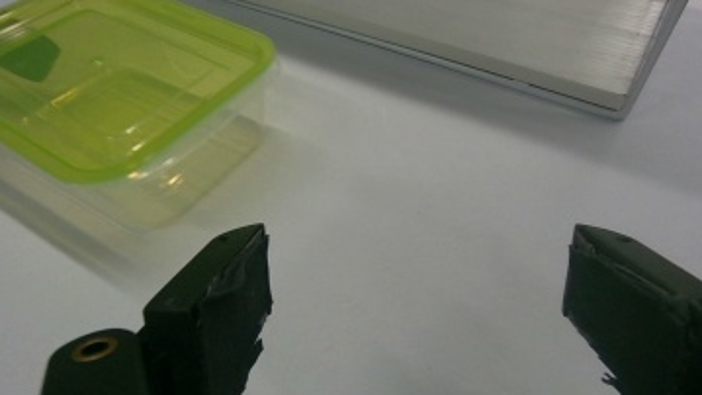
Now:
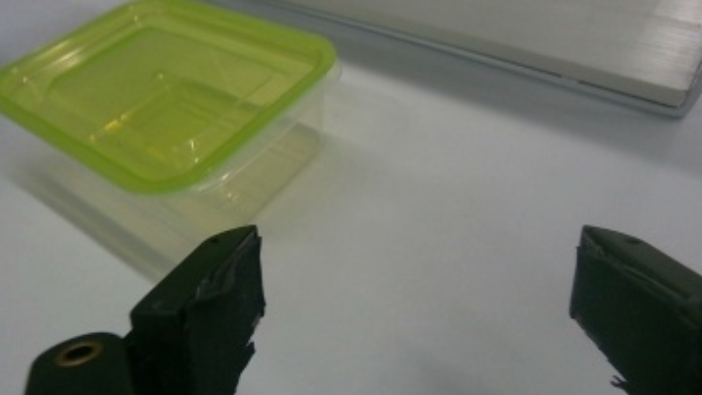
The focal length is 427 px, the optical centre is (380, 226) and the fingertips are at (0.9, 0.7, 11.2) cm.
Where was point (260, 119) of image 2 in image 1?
[202, 110]
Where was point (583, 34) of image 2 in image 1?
[533, 39]
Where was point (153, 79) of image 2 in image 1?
[90, 65]
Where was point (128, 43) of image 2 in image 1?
[64, 25]
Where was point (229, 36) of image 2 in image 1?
[170, 24]
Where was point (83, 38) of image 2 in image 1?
[15, 15]
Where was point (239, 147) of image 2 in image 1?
[176, 137]
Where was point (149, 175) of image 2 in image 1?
[84, 163]
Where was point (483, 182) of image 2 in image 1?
[436, 179]
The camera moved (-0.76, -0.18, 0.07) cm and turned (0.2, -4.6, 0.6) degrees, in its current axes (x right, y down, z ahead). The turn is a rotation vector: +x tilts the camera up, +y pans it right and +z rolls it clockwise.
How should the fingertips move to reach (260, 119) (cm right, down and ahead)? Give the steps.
Match in image 1: (202, 110)
Lens distortion: small
Corrected for the turn = (202, 110) rotated by (-0.2, 4.6, -0.6) degrees = (240, 117)
Shift in x = 240 - 260 = -20 px
Pixels from centre = 240 - 380 = -140 px
Depth = (focal length * move right - pixels from centre * move ahead) / shift = (427 * (-0.76) - (-140) * 0.07) / (-20) = (-324.52 - (-9.8)) / (-20) = -314.72 / (-20) = 15.7 cm
Right of the camera = (x - centre x) * depth / focal length = (260 - 380) * 15.7 / 427 = -4.4 cm
Down from the camera = (y - centre y) * depth / focal length = (119 - 226) * 15.7 / 427 = -3.9 cm
Offset = (right, down, depth) - fingertips = (-4.4, -3.9, 15.7) - (0.9, 0.7, 11.2) = (-5.3, -4.6, 4.5) cm
Between the fingers? no
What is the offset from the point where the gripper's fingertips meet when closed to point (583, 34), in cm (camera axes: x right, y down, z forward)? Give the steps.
Match in image 1: (533, 39)
Lens distortion: small, but there's too little parallax to triangulate reliably
Depth: about 24.7 cm
Right of the camera: about 11.9 cm
Down from the camera: about -11.2 cm
Offset = (right, down, depth) - fingertips = (11.9, -11.2, 24.7) - (0.9, 0.7, 11.2) = (11.0, -11.9, 13.5) cm
Between the fingers? no
